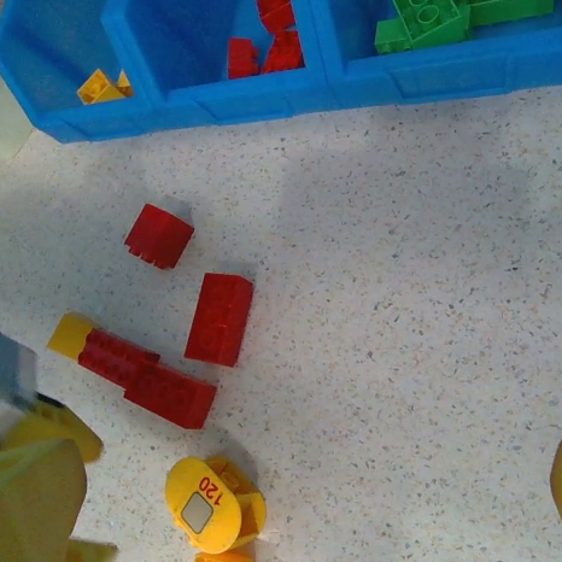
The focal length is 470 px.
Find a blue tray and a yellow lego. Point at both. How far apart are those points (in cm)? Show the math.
Blue tray: pixel (51, 40), depth ≈ 43.9 cm
Yellow lego: pixel (217, 505), depth ≈ 28.3 cm
Difference in the image plane ≈ 41.0 cm
Depth difference = 43.9 − 28.3 = 15.6 cm
Distance = √(difference in the image plane² + depth difference²) = √(41.0² + 15.6²) = 43.9 cm
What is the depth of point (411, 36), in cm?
29.3
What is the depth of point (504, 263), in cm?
28.6
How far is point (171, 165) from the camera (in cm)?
43.0
